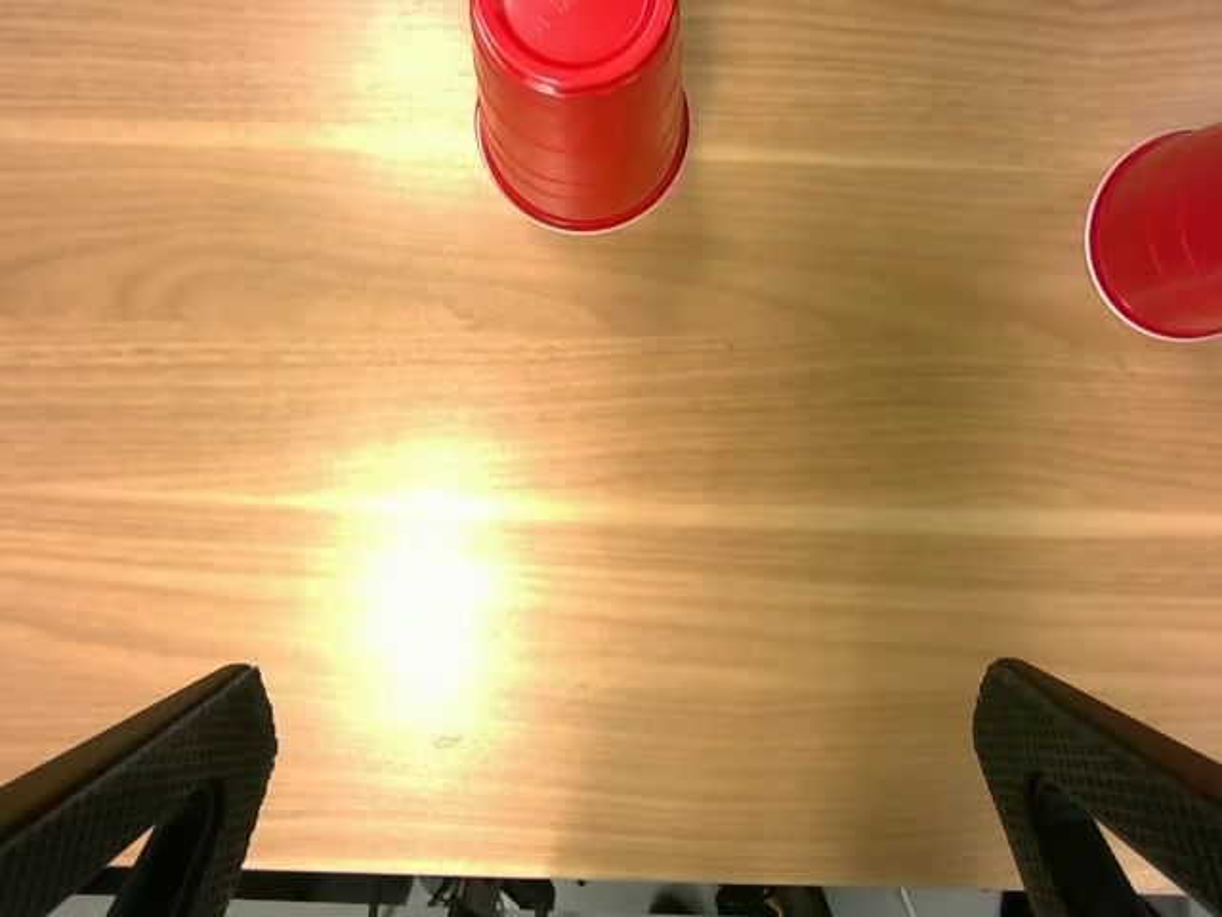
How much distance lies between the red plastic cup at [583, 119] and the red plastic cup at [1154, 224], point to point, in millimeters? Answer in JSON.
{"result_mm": 246}

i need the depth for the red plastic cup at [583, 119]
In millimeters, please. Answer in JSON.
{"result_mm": 240}

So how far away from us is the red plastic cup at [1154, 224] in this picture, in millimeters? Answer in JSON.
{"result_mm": 309}

